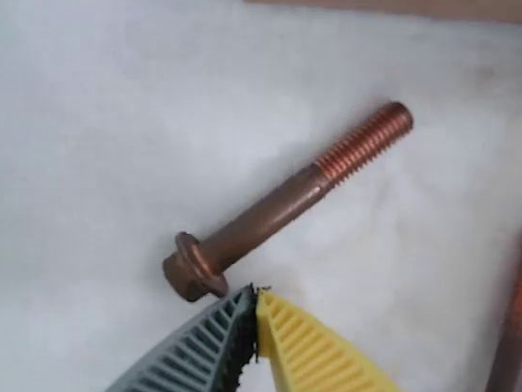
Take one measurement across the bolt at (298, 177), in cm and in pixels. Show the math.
Actual size ≈ 7.8 cm
Edges: (173, 287), (382, 106)
Size in the image = sqrt((382 - 173)^2 + (287 - 106)^2) = 276 px
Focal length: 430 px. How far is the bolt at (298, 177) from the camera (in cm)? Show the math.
Depth = focal length * actual size / size in the image = 430 * 7.8 / 276 = 12.2 cm
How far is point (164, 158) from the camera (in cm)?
12.2
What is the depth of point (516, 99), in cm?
12.3
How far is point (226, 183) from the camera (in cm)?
12.4
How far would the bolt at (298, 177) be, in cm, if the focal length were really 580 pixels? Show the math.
Depth = focal length * actual size / size in the image = 580 * 7.8 / 276 = 16.4 cm
